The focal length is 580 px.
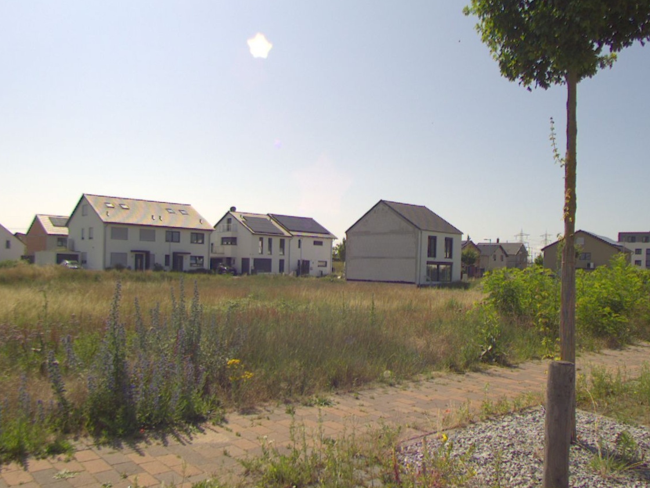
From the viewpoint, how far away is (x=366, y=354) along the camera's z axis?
24.1 ft

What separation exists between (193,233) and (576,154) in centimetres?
7178

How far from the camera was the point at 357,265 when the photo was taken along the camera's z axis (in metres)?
71.7

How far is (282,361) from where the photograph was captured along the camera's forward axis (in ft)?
21.3

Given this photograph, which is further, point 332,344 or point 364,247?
point 364,247

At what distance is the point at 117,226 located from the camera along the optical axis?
67216mm

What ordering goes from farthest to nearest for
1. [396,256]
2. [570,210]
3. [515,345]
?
[396,256], [515,345], [570,210]

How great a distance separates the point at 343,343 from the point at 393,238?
60.5m

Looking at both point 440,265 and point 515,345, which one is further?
point 440,265

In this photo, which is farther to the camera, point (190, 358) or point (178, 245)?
point (178, 245)

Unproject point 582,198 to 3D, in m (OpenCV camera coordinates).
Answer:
(2.13, -0.36, 4.80)

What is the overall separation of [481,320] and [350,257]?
62597 millimetres

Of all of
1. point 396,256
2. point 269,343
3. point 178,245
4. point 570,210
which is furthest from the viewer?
point 178,245

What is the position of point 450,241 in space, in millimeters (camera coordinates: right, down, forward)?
(15013, -205, 68779)

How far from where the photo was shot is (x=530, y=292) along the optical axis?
42.9ft

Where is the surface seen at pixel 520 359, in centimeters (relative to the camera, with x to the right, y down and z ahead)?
(307, 174, 893)

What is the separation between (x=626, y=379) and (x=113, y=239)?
6572 cm

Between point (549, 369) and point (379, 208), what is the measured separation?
61324 mm

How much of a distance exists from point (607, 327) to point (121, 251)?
2490 inches

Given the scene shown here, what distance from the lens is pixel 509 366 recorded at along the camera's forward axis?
8.39 m

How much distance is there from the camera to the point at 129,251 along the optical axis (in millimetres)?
67924

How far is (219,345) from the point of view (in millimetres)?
6045

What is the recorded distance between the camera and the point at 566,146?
4774 millimetres
